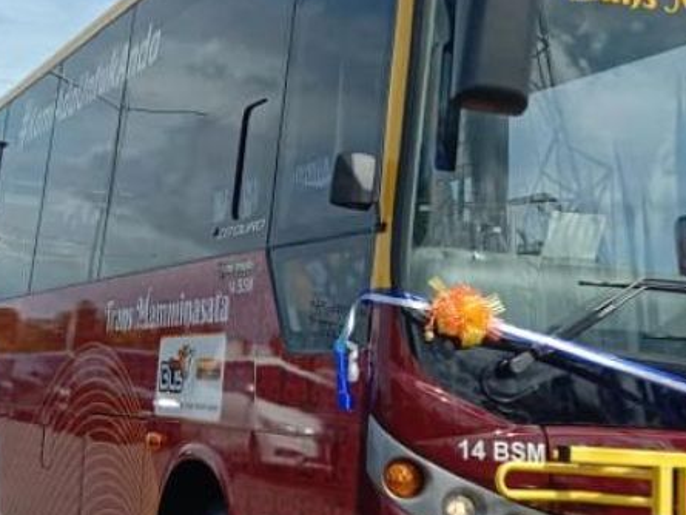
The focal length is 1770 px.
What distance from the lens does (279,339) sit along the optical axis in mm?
6655

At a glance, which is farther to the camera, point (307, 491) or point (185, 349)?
point (185, 349)

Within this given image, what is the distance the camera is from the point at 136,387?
8401 mm

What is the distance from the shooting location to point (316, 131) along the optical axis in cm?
662

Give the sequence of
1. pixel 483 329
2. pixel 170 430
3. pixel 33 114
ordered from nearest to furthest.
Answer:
pixel 483 329
pixel 170 430
pixel 33 114

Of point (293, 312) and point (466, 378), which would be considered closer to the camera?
point (466, 378)

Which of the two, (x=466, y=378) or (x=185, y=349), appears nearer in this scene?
(x=466, y=378)

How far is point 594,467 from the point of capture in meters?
5.47

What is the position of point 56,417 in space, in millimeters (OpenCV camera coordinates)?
(-1620, 899, 10011)

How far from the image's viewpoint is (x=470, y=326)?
5.46m

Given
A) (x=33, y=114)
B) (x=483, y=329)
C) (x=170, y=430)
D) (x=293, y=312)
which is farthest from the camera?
(x=33, y=114)

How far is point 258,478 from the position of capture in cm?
671

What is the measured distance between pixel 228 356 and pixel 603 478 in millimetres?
2091

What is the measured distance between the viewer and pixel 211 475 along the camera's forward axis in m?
7.47

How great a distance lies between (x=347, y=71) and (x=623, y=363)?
1.52 metres

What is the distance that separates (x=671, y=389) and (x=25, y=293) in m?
6.39

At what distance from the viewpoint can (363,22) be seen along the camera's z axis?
6.32m

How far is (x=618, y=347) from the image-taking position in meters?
5.71

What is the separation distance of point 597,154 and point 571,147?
3.7 inches

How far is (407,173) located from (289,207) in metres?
1.09

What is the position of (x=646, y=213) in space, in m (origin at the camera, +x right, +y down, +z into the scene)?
(1.00, -0.15, 5.89)

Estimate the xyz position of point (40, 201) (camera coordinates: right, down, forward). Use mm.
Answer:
(-1960, -362, 11393)

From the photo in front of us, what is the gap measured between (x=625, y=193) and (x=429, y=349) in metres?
0.88
